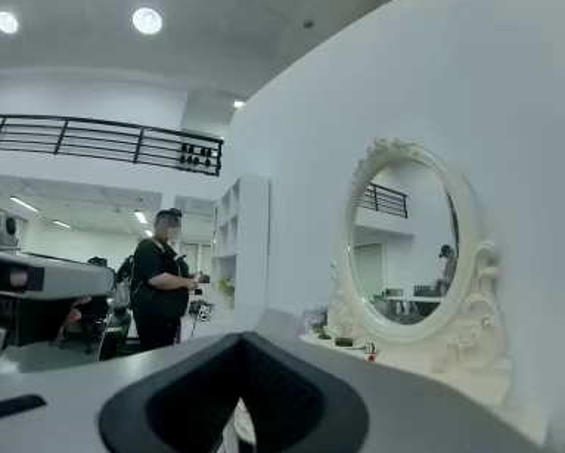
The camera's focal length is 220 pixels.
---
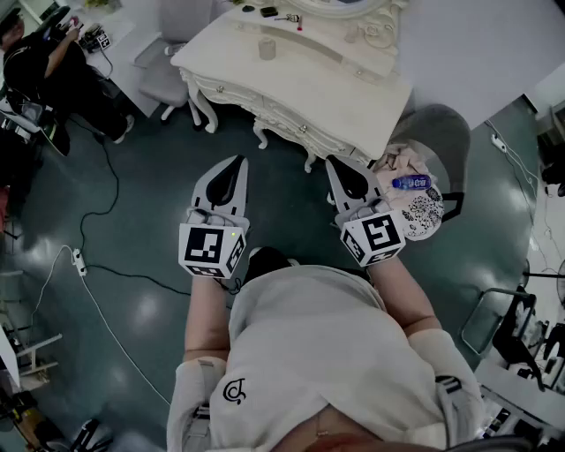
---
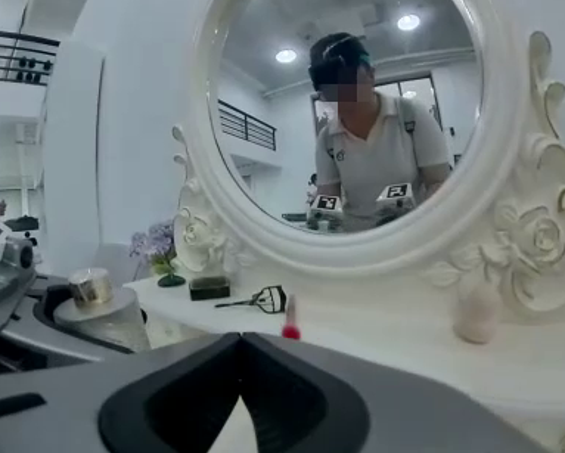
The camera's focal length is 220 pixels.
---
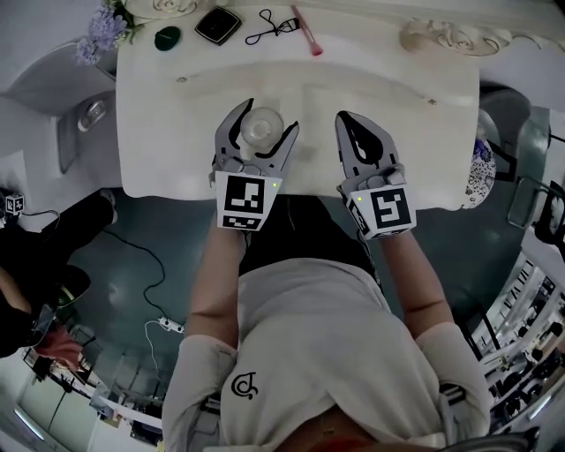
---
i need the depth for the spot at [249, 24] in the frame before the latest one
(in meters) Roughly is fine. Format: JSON {"value_m": 0.3}
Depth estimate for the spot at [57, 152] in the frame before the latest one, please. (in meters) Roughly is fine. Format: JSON {"value_m": 0.6}
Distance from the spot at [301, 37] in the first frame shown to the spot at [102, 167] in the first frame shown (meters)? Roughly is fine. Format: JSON {"value_m": 4.2}
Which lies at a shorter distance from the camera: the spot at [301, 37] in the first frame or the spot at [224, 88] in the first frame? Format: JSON {"value": "spot at [301, 37] in the first frame"}
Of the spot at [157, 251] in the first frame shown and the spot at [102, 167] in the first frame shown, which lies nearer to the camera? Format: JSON {"value": "spot at [157, 251] in the first frame shown"}
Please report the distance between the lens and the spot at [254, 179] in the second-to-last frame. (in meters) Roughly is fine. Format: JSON {"value_m": 0.4}
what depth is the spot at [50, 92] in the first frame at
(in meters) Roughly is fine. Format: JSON {"value_m": 2.5}
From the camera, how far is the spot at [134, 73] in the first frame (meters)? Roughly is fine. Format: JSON {"value_m": 3.3}
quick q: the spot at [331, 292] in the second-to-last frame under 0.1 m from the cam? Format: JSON {"value": false}
